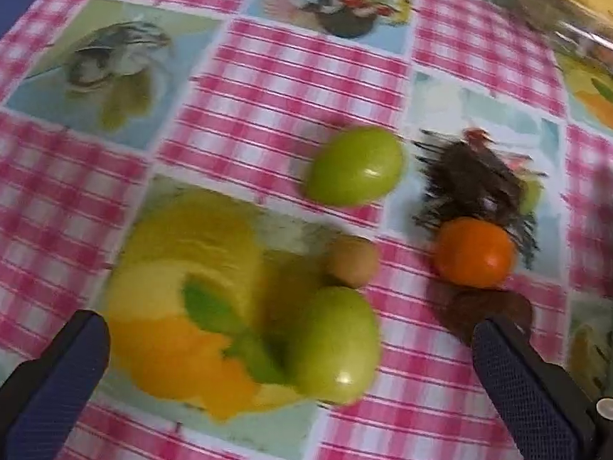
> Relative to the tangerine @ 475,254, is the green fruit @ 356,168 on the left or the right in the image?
Left
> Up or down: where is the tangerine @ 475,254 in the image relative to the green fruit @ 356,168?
Down
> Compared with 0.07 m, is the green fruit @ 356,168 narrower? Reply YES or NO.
YES
